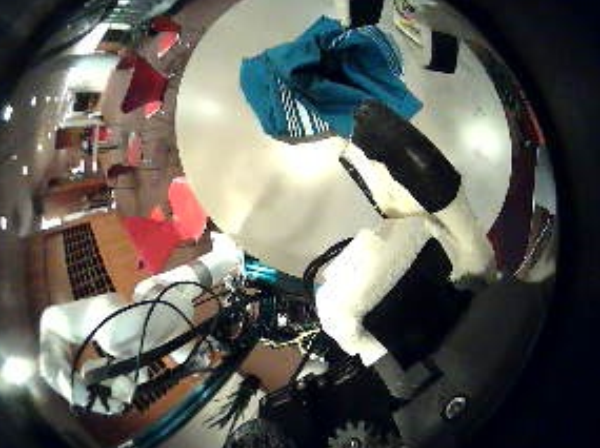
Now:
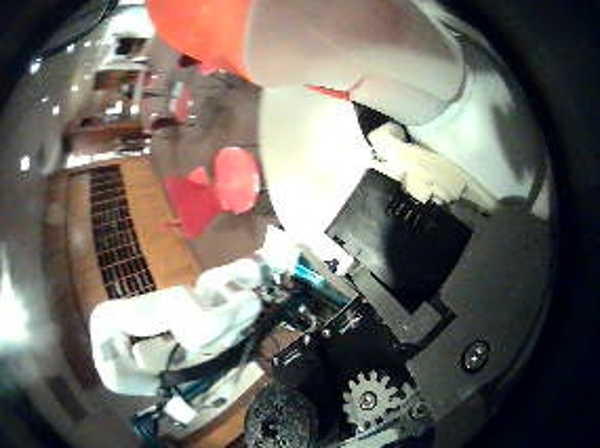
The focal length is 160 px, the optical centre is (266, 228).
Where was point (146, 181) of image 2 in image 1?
[116, 236]
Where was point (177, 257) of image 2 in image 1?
hidden
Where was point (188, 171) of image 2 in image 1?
[152, 216]
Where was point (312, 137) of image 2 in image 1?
[214, 129]
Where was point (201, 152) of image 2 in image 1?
[160, 195]
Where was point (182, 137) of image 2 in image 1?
[142, 186]
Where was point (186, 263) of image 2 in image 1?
hidden
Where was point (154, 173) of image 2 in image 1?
[122, 225]
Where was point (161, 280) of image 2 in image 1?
hidden
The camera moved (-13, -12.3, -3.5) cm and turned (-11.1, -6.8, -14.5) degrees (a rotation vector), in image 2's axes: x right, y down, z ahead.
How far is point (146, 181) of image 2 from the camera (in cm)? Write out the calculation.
In image 1: (116, 236)
Lens distortion: too large to triangulate
Estimated depth ≈ 314.6 cm
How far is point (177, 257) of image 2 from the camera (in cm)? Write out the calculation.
In image 1: hidden, so can't triangulate
Estimated depth ≈ 285.5 cm
